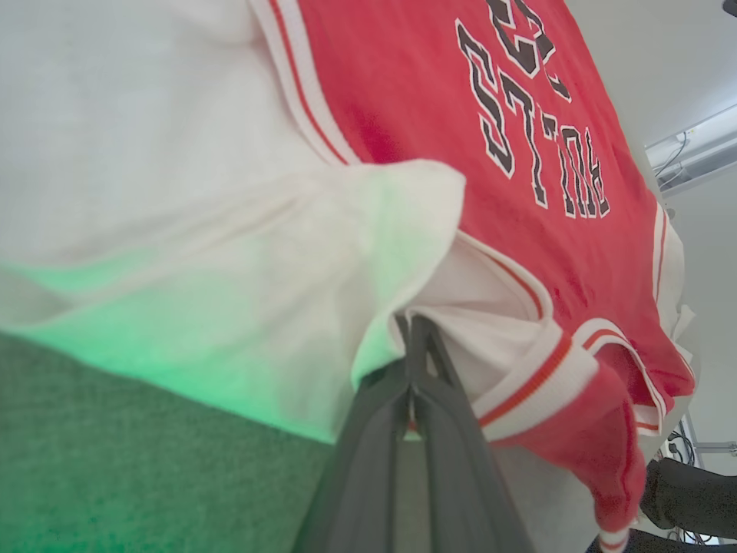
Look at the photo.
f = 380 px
Question: the surface at x=168, y=236 vs the surface at x=332, y=37, which is further away
Answer in a sentence.
Answer: The more distant is the surface at x=332, y=37.

Question: Checking: how far is the surface at x=332, y=37 from the surface at x=266, y=483? Tell me briefly.
Answer: Approximately 11.4 cm.

Question: Which one's further back, the surface at x=593, y=180 or the surface at x=266, y=483? Tell me briefly.
Answer: The surface at x=593, y=180, by depth.

